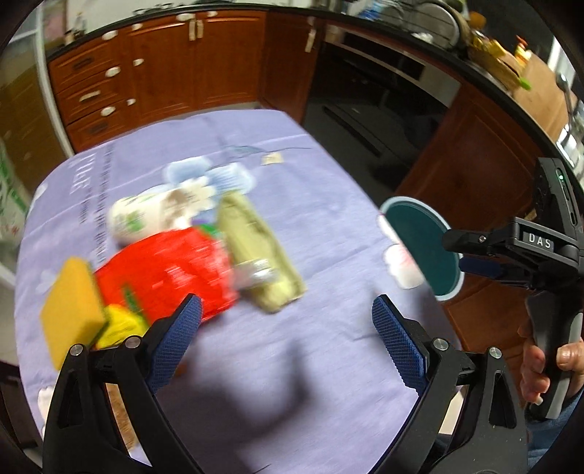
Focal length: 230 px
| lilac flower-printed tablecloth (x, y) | (x=321, y=204) |
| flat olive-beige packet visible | YES |
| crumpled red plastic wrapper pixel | (x=164, y=269) |
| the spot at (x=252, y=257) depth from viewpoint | 0.204 meters |
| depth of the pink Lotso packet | not in frame |
